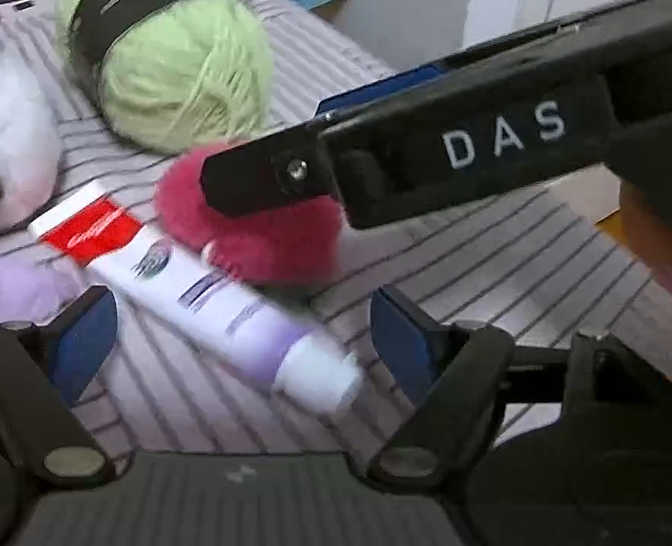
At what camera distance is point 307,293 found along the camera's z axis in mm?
194

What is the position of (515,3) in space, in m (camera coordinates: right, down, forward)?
(0.220, -0.299, 0.588)

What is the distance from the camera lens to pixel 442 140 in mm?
97

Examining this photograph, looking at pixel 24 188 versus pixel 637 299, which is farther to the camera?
pixel 637 299

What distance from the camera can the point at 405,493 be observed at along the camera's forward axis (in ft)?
0.204

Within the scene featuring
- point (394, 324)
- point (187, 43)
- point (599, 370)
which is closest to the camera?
point (599, 370)

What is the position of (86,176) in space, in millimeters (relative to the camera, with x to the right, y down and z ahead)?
(-101, -38, 214)

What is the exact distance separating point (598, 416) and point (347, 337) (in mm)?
116

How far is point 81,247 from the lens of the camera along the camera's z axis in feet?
0.613

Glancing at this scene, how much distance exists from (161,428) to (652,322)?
0.602ft

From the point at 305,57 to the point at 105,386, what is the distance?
0.225 metres

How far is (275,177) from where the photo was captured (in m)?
0.138

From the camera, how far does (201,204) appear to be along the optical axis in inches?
6.95

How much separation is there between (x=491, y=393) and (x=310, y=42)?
11.31 inches

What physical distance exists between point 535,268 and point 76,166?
0.628ft

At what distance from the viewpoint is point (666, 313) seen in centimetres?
20.8

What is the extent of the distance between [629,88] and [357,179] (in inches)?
2.04

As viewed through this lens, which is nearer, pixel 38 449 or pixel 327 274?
pixel 38 449

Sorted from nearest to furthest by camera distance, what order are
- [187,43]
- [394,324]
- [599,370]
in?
[599,370] → [394,324] → [187,43]

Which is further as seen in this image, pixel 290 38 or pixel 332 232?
pixel 290 38

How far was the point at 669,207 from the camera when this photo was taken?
89mm

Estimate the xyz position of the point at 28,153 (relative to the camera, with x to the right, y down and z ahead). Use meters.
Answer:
(-0.105, -0.039, 0.173)

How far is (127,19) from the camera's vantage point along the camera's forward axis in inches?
7.60
